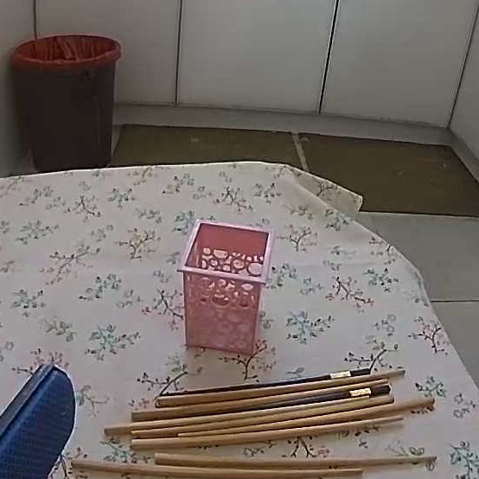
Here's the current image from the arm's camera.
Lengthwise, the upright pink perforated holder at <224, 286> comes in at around 124 millimetres.
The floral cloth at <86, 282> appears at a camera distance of 564 millimetres.
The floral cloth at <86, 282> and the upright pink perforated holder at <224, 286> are 201 millimetres apart.
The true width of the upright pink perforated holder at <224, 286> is 71 millimetres.
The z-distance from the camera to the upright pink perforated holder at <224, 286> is 461 millimetres.
